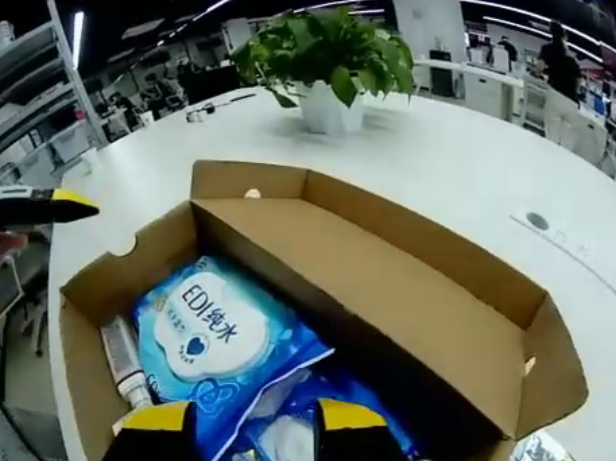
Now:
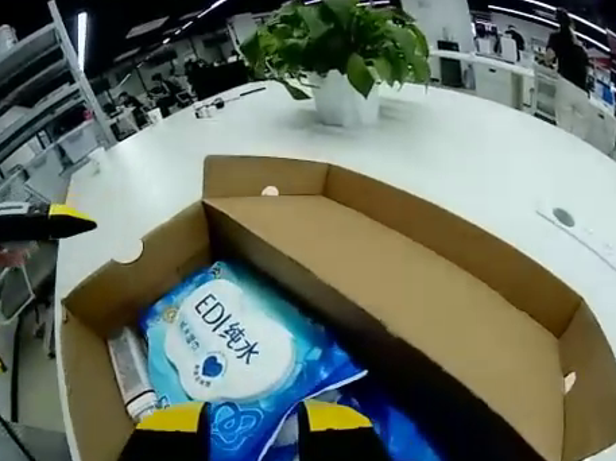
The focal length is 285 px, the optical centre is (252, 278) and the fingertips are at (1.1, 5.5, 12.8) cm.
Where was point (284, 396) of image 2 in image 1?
[258, 371]
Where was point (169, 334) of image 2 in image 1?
[158, 321]
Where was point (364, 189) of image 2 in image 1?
[340, 193]
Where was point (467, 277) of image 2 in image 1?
[436, 274]
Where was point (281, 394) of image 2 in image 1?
[255, 369]
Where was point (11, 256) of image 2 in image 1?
[16, 237]
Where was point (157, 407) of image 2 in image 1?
[144, 387]
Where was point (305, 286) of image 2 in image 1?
[280, 277]
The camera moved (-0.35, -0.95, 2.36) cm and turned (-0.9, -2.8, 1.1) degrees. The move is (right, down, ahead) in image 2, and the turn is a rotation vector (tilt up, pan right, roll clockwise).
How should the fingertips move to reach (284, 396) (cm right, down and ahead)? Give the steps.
Match in image 1: (258, 371)
Lens distortion: too large to triangulate
Estimated depth ≈ 13.9 cm
Right of the camera ≈ 1.6 cm
Down from the camera ≈ 6.2 cm
From the fingertips = (right, down, depth) - fingertips = (1.6, 6.2, 13.9) - (1.1, 5.5, 12.8) = (0.5, 0.7, 1.1) cm
Is that point where the fingertips would close? maybe
